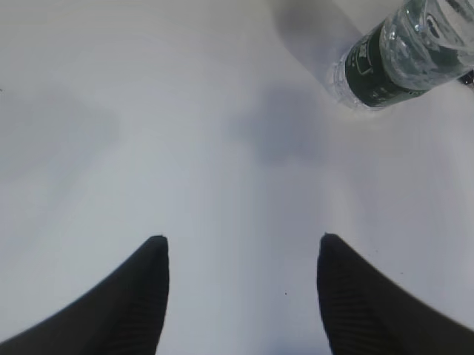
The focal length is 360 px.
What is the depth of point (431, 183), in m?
0.315
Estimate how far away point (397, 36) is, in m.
0.221
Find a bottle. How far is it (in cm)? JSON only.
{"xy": [420, 49], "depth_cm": 21.1}
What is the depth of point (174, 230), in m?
0.282
